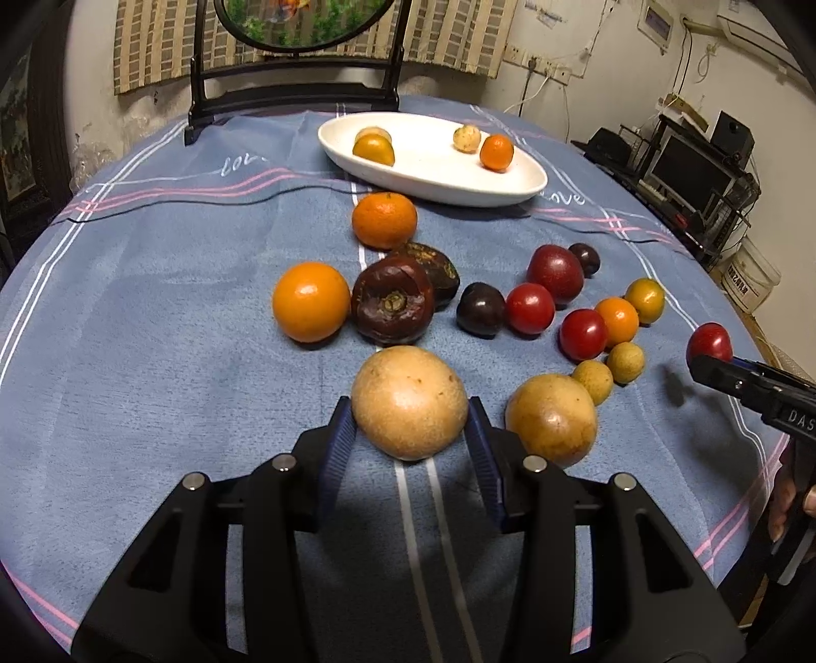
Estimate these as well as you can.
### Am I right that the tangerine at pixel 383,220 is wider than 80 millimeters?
no

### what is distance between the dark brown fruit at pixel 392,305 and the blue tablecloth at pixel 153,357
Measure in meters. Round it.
about 0.13 meters

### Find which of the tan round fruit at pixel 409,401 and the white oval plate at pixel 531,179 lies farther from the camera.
the white oval plate

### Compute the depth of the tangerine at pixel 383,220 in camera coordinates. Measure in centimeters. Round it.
about 19 centimeters

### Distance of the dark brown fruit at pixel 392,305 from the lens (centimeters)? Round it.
about 15 centimeters

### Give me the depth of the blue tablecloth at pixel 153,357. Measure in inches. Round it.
about 5 inches

